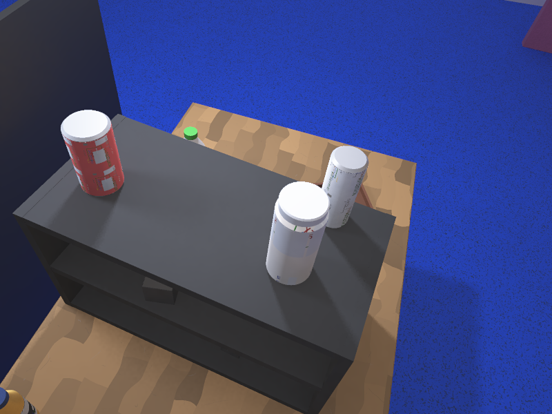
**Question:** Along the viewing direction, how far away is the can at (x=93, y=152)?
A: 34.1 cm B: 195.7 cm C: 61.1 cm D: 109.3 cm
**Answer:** C

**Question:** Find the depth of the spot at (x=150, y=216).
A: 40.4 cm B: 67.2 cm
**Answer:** B

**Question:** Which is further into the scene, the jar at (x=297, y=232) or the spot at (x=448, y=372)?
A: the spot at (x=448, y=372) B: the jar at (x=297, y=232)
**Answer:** A

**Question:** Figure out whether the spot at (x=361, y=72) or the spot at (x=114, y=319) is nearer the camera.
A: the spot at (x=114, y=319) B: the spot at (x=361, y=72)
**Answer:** A

